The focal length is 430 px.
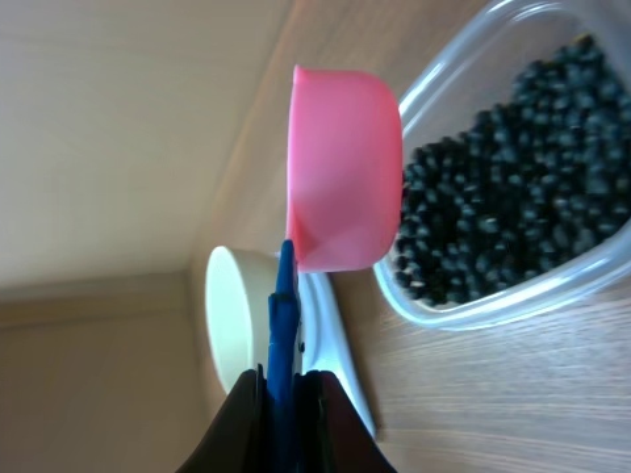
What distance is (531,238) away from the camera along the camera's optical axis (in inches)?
7.86

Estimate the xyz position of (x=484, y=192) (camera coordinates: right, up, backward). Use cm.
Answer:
(8.5, 2.2, -22.0)

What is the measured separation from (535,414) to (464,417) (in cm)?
5.9

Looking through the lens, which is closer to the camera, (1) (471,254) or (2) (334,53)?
(1) (471,254)

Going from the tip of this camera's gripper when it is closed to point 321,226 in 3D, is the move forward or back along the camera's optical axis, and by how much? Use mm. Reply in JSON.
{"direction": "forward", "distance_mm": 39}

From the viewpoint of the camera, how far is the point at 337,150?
0.13 meters

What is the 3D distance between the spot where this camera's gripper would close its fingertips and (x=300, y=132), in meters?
0.08

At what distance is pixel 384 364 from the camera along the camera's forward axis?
0.39 metres

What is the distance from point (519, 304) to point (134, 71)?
533mm

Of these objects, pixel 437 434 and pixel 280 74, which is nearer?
pixel 437 434

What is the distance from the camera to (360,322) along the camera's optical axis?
1.364 ft

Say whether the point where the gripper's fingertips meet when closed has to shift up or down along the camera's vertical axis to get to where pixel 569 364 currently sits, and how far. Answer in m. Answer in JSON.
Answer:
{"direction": "down", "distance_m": 0.034}

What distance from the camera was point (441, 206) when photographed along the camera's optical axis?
0.24 m

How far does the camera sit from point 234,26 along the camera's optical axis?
51.1 cm

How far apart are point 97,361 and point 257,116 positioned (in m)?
0.82

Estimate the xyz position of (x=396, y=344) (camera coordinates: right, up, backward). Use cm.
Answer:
(6.9, -9.3, -36.9)

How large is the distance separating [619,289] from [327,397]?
19.5 cm

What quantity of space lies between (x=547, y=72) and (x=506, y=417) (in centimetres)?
20.3

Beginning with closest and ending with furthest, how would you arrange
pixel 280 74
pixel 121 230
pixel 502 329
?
pixel 502 329, pixel 280 74, pixel 121 230

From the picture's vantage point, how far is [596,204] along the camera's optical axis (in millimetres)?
182

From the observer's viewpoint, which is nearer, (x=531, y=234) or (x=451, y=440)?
(x=531, y=234)

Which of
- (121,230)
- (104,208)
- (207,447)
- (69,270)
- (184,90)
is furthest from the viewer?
(69,270)

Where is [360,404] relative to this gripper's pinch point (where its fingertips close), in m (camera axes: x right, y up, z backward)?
(0.048, -0.123, -0.308)

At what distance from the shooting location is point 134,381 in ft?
3.53

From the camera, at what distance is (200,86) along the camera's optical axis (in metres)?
0.59

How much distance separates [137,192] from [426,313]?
70.9 cm

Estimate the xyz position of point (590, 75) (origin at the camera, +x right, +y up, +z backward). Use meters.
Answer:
(0.113, 0.066, -0.180)
